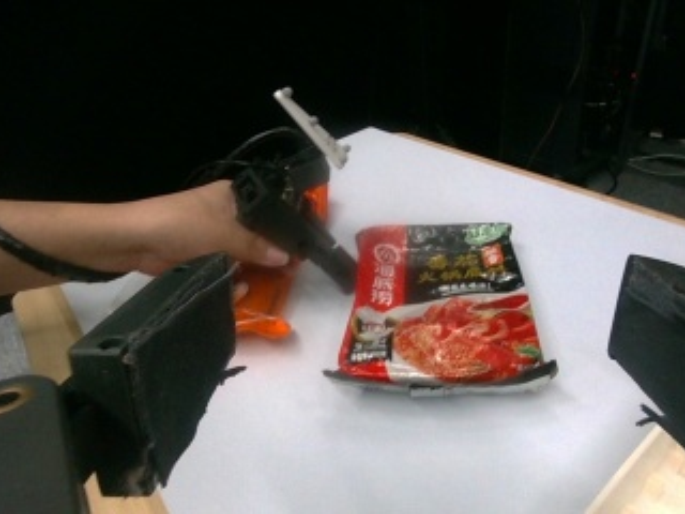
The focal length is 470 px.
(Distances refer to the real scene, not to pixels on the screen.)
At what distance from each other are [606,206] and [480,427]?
32.1 centimetres

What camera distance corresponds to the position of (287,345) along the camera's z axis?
1.257 feet

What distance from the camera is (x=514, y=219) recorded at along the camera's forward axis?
0.492m

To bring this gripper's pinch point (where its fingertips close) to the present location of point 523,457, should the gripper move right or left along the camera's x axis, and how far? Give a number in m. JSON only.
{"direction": "right", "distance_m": 0.093}

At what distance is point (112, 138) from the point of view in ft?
3.793

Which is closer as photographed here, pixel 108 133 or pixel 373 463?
pixel 373 463

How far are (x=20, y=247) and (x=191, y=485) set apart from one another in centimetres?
19.0

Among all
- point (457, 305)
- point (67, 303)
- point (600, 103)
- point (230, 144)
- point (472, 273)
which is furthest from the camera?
point (600, 103)

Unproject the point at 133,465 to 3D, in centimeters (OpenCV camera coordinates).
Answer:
(-3.0, 3.0, 6.9)

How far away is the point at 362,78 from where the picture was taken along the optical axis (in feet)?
5.220

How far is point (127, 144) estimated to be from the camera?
3.885 ft

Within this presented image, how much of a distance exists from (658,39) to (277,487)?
5.356 feet

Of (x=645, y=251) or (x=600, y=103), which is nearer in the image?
(x=645, y=251)

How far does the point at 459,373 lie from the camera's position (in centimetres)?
29.2

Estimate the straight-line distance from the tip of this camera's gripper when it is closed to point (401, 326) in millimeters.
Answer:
235

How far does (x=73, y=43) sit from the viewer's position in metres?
1.027

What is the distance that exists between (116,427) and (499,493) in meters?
0.254

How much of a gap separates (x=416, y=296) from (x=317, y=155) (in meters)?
0.138

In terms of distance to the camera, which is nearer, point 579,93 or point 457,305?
point 457,305

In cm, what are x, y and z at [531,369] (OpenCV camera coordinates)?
(12.1, 7.2, 28.8)

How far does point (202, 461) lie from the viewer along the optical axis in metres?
0.309

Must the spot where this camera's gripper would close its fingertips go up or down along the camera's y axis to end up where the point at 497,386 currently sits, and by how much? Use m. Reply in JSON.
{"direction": "down", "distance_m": 0.077}

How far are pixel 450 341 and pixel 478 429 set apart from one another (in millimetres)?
59

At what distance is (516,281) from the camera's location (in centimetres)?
37.3

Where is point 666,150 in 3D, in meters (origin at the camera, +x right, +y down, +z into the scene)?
(1.395, -0.457, 1.893)

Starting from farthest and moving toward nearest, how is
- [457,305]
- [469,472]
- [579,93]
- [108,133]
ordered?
1. [579,93]
2. [108,133]
3. [457,305]
4. [469,472]

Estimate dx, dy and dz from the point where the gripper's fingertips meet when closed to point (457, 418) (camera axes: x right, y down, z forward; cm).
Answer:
(6.0, 10.1, 19.3)
